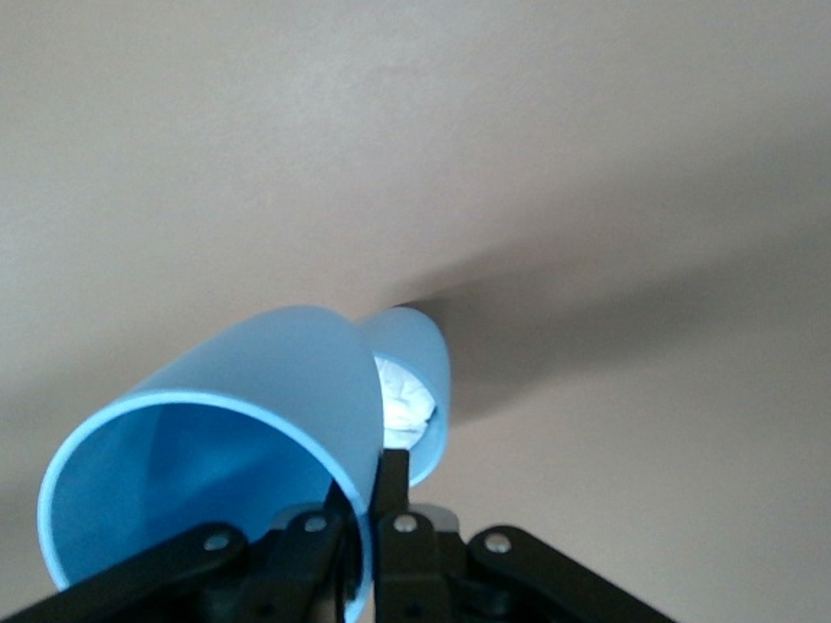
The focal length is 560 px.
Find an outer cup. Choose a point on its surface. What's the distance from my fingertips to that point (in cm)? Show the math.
Where the fingertips would meet: pixel (377, 483), depth ≈ 16.4 cm
Outer cup: pixel (242, 430), depth ≈ 21.3 cm
Ahead = object depth - fingertip depth = 21.3 - 16.4 = 4.9 cm
Right of the fingertips ≈ -5.5 cm
Down from the fingertips ≈ -0.2 cm
Distance = √(ahead² + right² + down²) = √(4.9² + (-5.5)² + (-0.2)²) = 7.4 cm
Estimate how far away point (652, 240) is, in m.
0.33
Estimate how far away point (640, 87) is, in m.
0.31
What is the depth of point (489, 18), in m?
0.31
